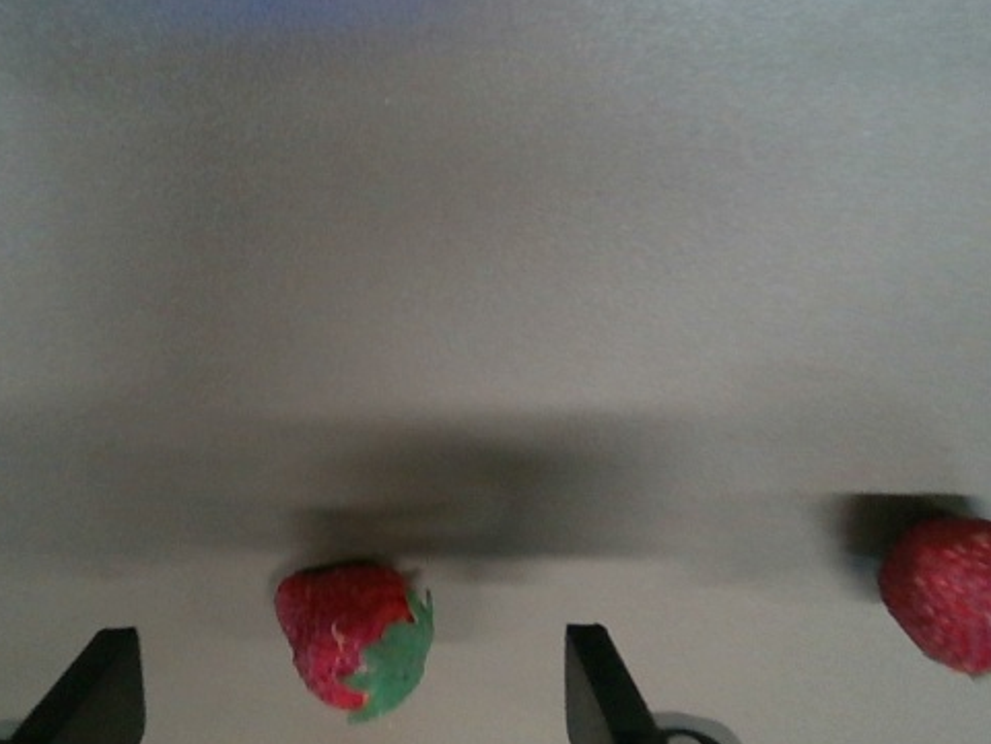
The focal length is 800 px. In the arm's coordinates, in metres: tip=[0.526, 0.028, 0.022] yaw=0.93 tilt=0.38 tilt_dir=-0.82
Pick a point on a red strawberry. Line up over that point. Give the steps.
Red strawberry: at (971, 586)
Going straight down, the gripper lands at: (359, 615)
Offset right in the image ≈ 0.120 m
Offset up in the image ≈ 0.017 m
Image right, in the arm's axes = (cos(yaw), sin(yaw)) = (cos(0.93), sin(0.93)) = (0.598, 0.802)
Image up, in the arm's axes = (-sin(yaw), cos(yaw)) = (-0.802, 0.598)
Move = offset right · image right + offset up · image up = 0.120 · (0.598, 0.802) + 0.017 · (-0.802, 0.598) = (0.058, 0.106) m
New position = tip + move = (0.526, 0.028) + (0.058, 0.106) = (0.584, 0.134) m
Length of the move = √(0.058² + 0.106²) = 0.121 m
Lined up before moving (within 0.02 m)? 0.121 ≥ 0.02, so no
